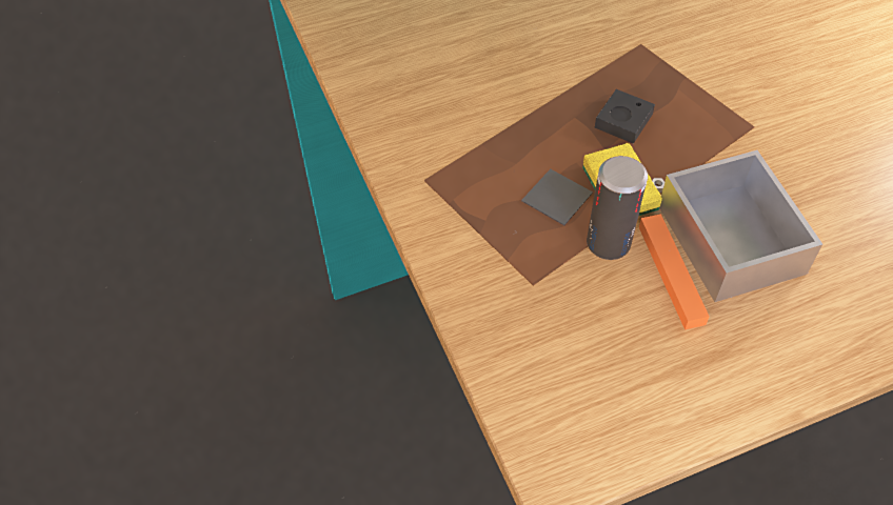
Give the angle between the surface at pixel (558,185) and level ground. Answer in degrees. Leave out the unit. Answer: 0
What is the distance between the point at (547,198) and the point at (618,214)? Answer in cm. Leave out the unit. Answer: 15
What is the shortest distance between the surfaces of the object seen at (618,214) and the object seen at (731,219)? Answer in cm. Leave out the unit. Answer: 6
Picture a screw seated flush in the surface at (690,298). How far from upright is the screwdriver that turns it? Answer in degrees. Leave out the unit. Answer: 0
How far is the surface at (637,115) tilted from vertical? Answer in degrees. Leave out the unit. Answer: 89
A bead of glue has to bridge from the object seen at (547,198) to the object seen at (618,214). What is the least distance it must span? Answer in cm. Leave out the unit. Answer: 3
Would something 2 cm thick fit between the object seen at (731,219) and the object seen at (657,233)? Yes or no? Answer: No
